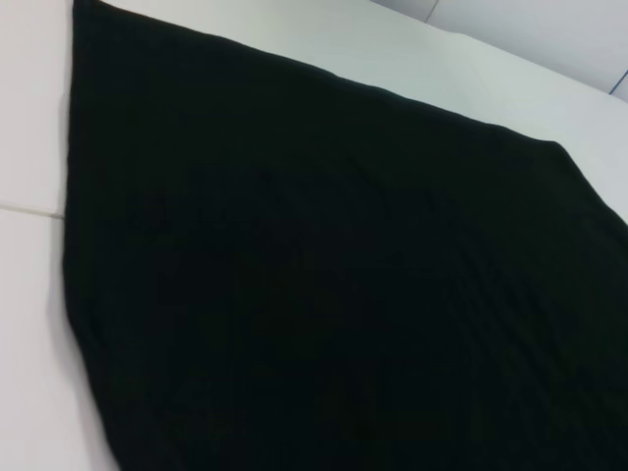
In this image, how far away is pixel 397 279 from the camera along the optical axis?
35.6 cm

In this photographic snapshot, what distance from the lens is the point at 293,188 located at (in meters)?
0.379

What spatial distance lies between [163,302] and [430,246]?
199 mm

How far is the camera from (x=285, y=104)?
1.512ft

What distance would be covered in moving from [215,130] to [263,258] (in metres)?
0.114

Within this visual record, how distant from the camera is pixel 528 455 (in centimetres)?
29.5

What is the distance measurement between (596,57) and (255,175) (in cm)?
83.9

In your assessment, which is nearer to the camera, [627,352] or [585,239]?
[627,352]

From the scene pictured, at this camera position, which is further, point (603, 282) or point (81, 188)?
point (603, 282)

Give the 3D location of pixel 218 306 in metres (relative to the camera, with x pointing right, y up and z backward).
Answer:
(-0.042, -0.032, -0.279)

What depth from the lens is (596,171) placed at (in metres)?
0.679

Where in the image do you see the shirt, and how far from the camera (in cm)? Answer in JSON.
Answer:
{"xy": [343, 294], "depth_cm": 32.4}

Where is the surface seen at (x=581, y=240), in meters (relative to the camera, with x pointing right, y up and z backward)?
(0.232, -0.002, -0.511)

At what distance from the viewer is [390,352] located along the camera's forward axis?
1.003ft

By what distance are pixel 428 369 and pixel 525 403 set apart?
0.196 ft

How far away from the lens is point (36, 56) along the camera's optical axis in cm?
37.4

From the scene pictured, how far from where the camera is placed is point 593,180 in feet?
2.141

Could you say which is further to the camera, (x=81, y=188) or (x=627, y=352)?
(x=627, y=352)
